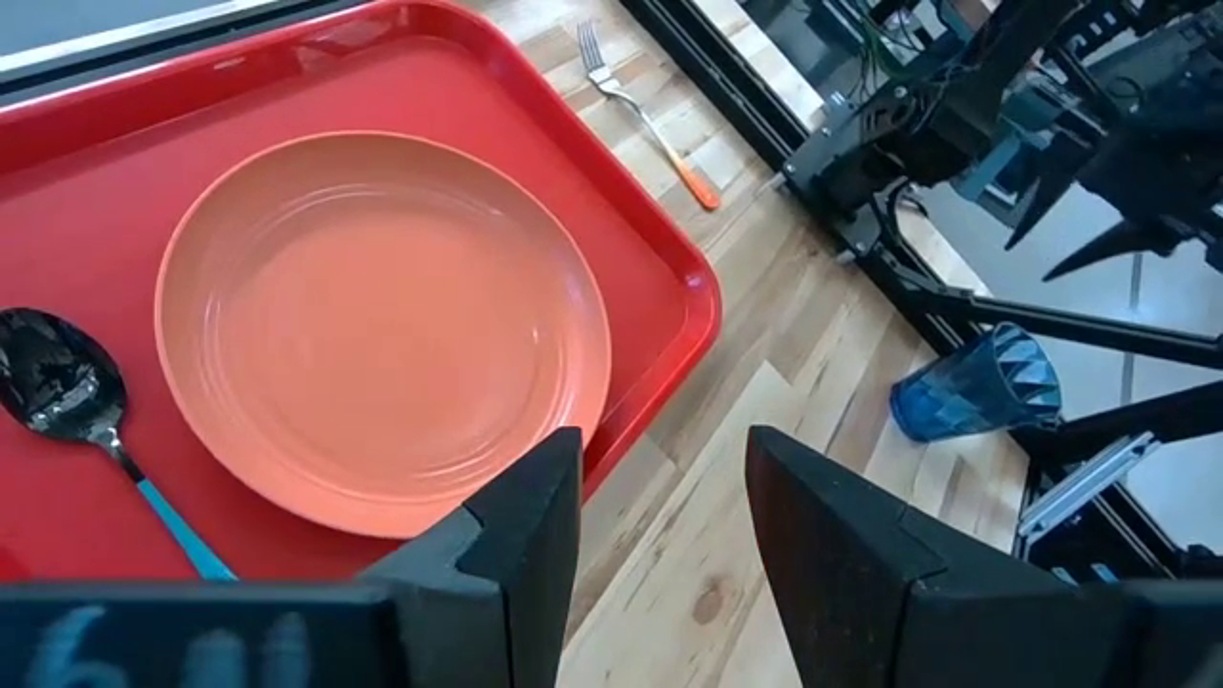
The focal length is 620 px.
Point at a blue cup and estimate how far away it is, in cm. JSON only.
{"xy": [986, 390], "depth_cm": 51.4}
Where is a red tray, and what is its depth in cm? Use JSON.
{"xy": [402, 65], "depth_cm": 46.5}
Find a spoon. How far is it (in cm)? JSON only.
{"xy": [62, 383], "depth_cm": 27.3}
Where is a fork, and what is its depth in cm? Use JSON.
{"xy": [600, 75], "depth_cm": 57.3}
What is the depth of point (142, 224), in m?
0.334
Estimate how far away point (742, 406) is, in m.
0.501
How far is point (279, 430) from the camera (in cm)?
31.9
